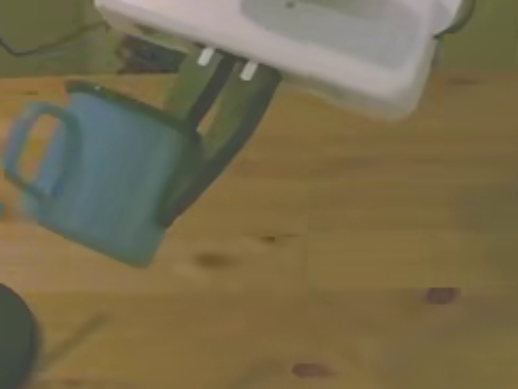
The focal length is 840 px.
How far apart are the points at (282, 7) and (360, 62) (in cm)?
5.6
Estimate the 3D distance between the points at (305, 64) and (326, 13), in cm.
3.1
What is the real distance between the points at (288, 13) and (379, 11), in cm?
4.8
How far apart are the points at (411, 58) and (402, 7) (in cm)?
3.0
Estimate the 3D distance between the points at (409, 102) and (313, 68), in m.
0.05
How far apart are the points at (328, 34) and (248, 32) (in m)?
0.04
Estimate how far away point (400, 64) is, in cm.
42.5
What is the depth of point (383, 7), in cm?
44.3
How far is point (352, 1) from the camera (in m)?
0.45
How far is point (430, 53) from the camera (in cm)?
44.0
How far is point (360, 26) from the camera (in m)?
0.44
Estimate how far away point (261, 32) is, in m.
0.46
